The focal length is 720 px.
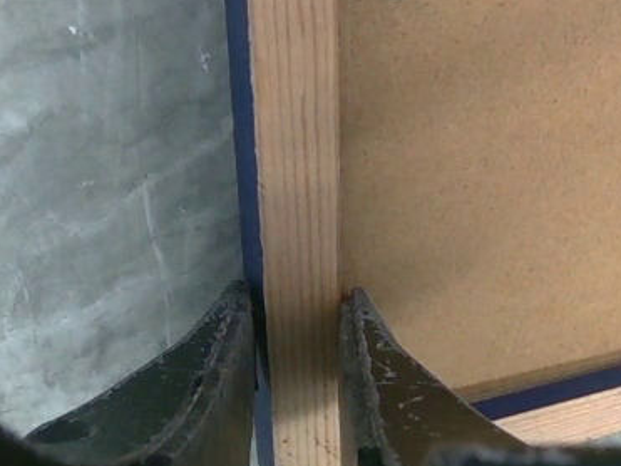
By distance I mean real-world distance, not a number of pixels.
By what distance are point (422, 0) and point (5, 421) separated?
0.382 feet

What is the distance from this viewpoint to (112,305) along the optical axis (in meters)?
0.14

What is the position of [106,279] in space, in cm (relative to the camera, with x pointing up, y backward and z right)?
(-0.9, -14.2, -4.0)

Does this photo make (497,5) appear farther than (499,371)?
No

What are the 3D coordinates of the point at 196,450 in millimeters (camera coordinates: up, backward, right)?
(-22, -73, -11)

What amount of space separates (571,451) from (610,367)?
0.17 m

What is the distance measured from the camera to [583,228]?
164 millimetres

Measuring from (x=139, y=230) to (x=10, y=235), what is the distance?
0.02 meters

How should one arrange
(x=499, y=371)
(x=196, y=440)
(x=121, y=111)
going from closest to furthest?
1. (x=196, y=440)
2. (x=121, y=111)
3. (x=499, y=371)

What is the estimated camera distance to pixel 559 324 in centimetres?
17.4

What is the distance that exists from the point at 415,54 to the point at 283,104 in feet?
0.10

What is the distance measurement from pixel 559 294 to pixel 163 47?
10.7 cm

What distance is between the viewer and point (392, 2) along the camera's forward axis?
131 millimetres

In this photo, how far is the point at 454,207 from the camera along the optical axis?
15.2 cm

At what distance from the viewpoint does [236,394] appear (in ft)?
0.30

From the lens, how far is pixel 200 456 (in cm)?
7.4

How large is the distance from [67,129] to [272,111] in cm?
3.7

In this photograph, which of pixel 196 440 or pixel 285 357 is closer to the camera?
pixel 196 440

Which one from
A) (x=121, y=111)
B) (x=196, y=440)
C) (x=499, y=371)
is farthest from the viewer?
(x=499, y=371)

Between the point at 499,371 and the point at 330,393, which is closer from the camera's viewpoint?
the point at 330,393

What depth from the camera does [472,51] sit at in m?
0.14

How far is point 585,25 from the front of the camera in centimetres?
14.3

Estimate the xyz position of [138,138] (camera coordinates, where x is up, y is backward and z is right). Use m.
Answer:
(0.017, -0.133, -0.031)
